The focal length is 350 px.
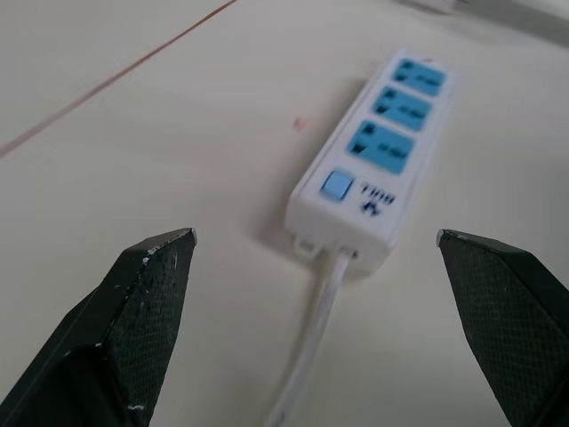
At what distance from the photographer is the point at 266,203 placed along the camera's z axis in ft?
0.697

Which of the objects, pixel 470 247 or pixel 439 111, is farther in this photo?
pixel 439 111

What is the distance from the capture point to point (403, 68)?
251 mm

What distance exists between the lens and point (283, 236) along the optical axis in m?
0.201

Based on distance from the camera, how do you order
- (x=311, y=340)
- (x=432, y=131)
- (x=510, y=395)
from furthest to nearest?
(x=432, y=131) > (x=311, y=340) > (x=510, y=395)

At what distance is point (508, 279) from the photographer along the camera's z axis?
71 mm

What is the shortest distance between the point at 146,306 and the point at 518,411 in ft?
0.246

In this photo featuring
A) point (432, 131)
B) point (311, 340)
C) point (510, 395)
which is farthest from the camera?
point (432, 131)

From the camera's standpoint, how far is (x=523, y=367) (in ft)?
0.217

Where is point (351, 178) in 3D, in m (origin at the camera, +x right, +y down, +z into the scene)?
(0.036, -0.020, 0.190)

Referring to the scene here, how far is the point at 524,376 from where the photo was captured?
0.066m

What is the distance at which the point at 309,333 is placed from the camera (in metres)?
0.167

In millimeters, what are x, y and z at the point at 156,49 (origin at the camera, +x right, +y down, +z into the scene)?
(-105, -135, 283)

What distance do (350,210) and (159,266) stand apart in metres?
0.120

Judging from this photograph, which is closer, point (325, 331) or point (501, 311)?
point (501, 311)

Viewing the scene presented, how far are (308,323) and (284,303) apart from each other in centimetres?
1.6

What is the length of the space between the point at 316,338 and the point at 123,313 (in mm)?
120

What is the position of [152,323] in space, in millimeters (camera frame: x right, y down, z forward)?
(-27, 22, 71)

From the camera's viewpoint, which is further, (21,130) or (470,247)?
(21,130)

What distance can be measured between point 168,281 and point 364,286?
5.08 inches

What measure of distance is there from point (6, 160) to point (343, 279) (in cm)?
20.8

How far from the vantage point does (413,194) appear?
19.3 cm

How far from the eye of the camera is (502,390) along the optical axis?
7.2 centimetres
